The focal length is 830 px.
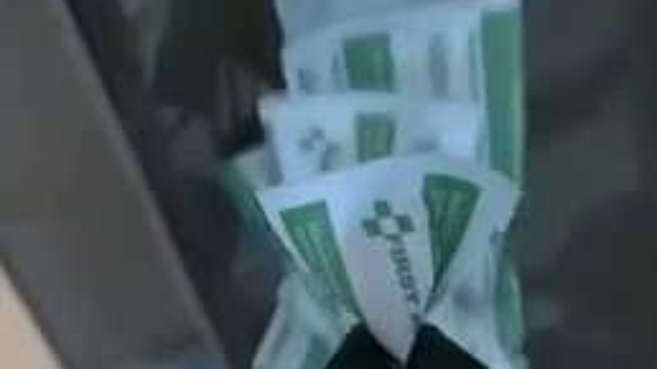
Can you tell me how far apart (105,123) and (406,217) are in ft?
0.23

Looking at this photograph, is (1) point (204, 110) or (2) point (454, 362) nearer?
(2) point (454, 362)

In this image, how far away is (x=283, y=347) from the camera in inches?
6.97

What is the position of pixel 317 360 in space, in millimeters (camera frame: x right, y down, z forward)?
(-3, 38, 179)

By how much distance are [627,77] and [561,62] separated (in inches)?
0.56

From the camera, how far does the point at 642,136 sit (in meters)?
0.17

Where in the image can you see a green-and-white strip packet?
(413, 255)

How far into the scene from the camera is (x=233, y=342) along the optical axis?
0.584ft

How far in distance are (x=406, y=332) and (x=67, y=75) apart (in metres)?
0.08

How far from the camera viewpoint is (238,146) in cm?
15.6

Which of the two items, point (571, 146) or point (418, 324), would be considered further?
point (571, 146)

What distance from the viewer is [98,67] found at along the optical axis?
146mm

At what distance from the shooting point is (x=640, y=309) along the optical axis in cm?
18.8

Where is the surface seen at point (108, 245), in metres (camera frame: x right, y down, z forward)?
(-0.044, 0.012, 0.163)

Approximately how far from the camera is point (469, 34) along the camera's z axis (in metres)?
0.12

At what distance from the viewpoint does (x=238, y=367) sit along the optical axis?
0.18 m

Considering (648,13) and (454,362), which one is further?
(648,13)
